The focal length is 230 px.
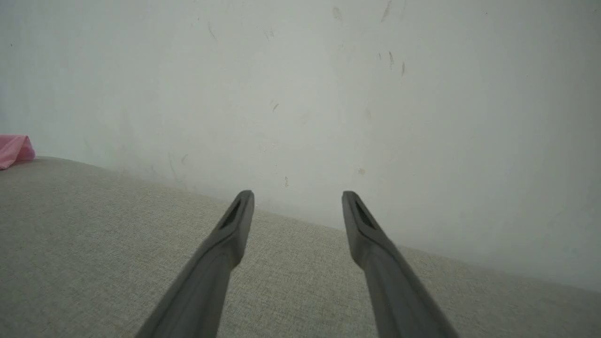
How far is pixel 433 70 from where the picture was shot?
279mm

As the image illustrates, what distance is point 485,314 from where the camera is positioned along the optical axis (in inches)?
7.17

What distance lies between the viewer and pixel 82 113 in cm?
53.9

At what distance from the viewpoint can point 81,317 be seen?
0.137 meters

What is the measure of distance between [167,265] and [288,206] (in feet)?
0.844

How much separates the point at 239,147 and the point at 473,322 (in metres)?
0.383

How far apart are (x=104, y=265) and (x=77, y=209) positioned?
0.385 feet

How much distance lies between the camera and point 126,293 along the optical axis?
0.159m

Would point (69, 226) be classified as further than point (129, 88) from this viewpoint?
No

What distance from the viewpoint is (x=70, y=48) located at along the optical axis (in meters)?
0.471

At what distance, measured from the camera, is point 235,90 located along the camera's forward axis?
37.9 cm

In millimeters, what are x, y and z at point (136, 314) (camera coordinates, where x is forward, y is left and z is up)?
(145, 106, -96)

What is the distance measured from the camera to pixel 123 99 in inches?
18.76

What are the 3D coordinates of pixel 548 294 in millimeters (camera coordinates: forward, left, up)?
(215, -251, -127)

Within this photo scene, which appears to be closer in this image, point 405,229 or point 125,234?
point 125,234

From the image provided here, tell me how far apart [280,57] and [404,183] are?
260 mm

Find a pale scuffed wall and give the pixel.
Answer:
[329,94]

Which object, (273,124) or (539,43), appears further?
(273,124)
